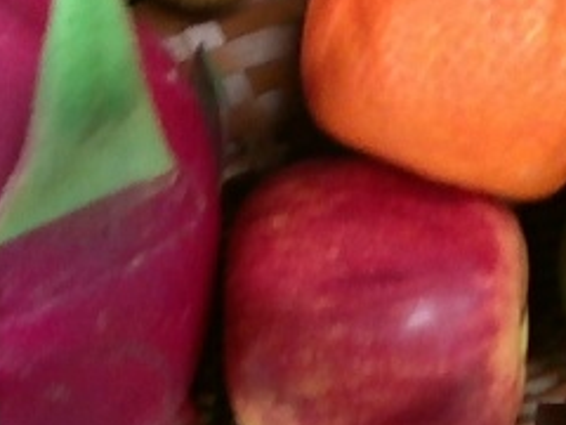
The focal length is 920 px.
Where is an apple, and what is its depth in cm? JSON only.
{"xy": [376, 277], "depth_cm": 17.4}
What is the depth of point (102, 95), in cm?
13.9
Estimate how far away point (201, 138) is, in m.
0.180
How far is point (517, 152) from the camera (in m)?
0.171
